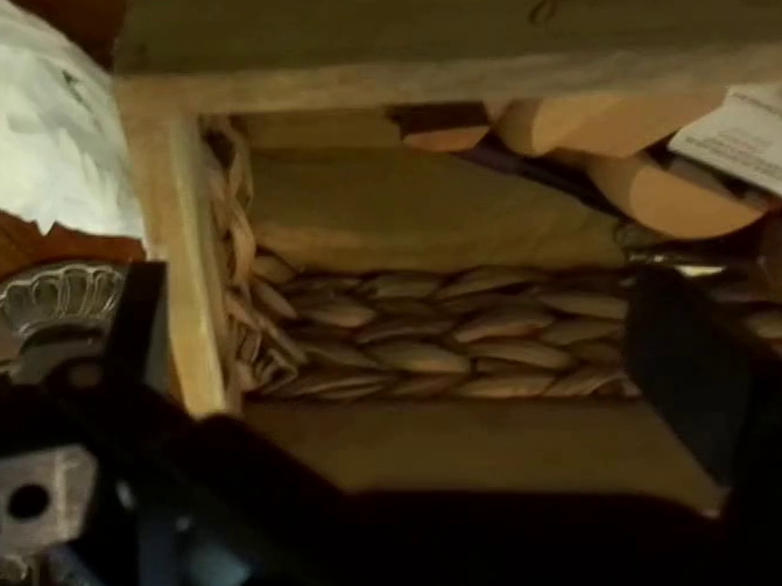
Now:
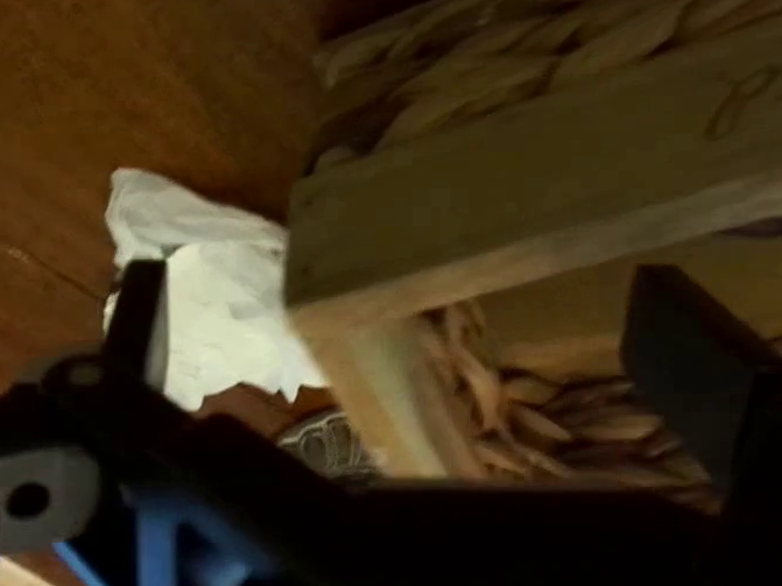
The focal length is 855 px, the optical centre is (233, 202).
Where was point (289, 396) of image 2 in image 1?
[42, 228]
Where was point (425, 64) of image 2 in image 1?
out of view
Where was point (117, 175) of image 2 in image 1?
out of view
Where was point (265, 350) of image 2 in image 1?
[31, 175]
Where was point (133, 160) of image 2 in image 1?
out of view
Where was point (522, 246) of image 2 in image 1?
[355, 70]
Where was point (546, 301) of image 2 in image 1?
[306, 190]
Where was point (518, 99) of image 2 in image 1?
out of view
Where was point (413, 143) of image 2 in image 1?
out of view
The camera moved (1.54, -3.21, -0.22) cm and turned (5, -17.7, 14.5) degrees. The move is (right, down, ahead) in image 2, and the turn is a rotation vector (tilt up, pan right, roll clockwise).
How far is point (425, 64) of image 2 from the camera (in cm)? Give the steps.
Same point in image 1: out of view, so can't triangulate
Depth by eye ≈ 22.6 cm
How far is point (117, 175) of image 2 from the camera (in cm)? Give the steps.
Same point in image 1: out of view, so can't triangulate
Depth by eye ≈ 31.9 cm
